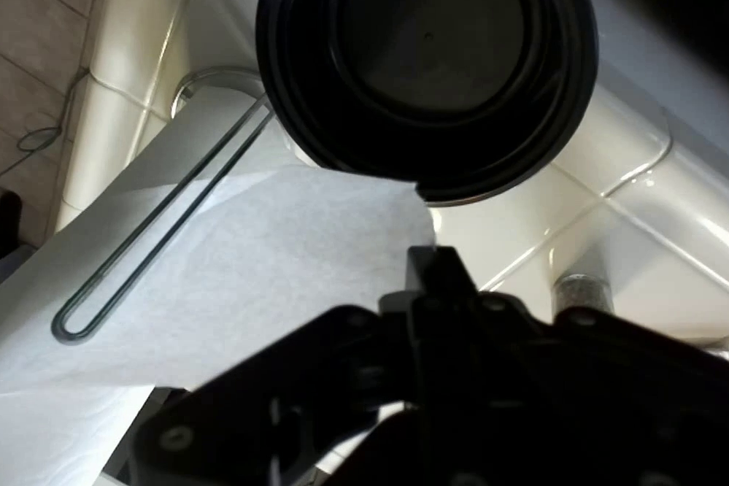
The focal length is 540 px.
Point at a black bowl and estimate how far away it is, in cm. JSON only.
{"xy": [428, 56], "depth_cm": 33.9}
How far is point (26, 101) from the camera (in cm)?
177.1
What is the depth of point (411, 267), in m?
0.16
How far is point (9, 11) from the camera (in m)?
1.58
